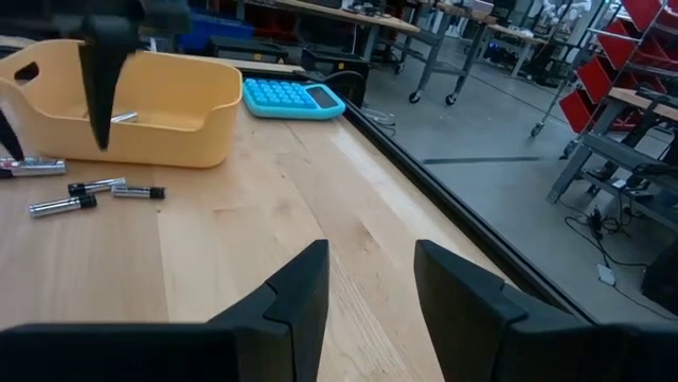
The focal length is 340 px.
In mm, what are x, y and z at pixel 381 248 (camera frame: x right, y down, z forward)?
(40, 55, 332)

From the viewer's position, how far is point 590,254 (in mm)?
2017

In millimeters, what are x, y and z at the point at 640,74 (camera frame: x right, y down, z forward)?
(2642, -1031, 2981)

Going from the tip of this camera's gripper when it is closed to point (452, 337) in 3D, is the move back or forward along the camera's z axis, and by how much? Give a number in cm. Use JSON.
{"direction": "back", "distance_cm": 3.1}

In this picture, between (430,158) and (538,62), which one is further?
(538,62)

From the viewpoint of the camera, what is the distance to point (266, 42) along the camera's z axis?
2311 mm

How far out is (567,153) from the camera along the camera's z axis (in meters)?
3.459

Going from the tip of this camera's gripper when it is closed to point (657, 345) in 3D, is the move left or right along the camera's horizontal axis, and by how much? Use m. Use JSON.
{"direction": "right", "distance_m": 0.022}

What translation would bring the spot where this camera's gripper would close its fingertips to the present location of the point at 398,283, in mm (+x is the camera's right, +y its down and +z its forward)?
(40, 62, 189)

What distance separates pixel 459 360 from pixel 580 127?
387.9 centimetres

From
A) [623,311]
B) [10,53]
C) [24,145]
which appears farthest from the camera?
[623,311]

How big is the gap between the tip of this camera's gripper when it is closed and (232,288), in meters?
0.181

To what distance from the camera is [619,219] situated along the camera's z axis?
8.137 ft

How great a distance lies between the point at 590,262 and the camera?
6.376 feet

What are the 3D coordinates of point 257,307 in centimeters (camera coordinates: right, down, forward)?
(-1.5, 2.1, 6.3)

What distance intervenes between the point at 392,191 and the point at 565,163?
3538mm

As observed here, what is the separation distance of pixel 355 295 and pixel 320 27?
3311 mm

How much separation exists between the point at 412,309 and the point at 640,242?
2781 millimetres

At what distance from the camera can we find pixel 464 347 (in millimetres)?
73

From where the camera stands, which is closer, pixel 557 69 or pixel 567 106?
pixel 567 106

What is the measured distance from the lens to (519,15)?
16.260ft

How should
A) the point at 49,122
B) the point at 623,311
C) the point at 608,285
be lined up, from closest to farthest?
the point at 49,122
the point at 623,311
the point at 608,285

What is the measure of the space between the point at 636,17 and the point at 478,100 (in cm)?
174.1

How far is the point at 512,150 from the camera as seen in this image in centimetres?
324.1

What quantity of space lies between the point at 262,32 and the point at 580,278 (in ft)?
10.231

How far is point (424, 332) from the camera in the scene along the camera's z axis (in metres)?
0.260

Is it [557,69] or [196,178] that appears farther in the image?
[557,69]
